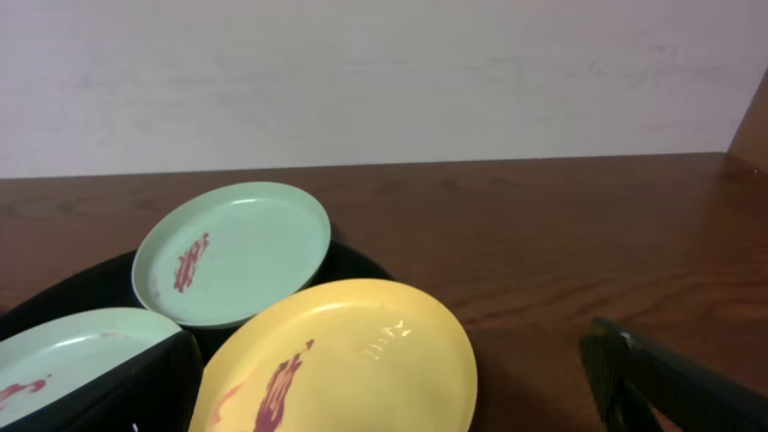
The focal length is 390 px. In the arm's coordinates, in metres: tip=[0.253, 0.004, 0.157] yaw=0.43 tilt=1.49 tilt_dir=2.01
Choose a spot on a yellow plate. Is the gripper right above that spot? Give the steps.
Yellow plate: at (351, 360)
Where the gripper would land: below the image
Error right in the image ≈ -0.026 m
Error up in the image ≈ 0.122 m
Image right, in the arm's axes = (cos(yaw), sin(yaw)) = (cos(0.43), sin(0.43)) = (0.909, 0.417)
Image up, in the arm's axes = (-sin(yaw), cos(yaw)) = (-0.417, 0.909)
Move = error right × image right + error up × image up = -0.026 × (0.909, 0.417) + 0.122 × (-0.417, 0.909) = (-0.075, 0.100) m
New position = tip + move = (0.253, 0.004) + (-0.075, 0.100) = (0.178, 0.104) m
Length of the move = √((-0.075)² + 0.100²) = 0.125 m
Lined up (within 0.02 m)? 0.125 ≥ 0.02, so no
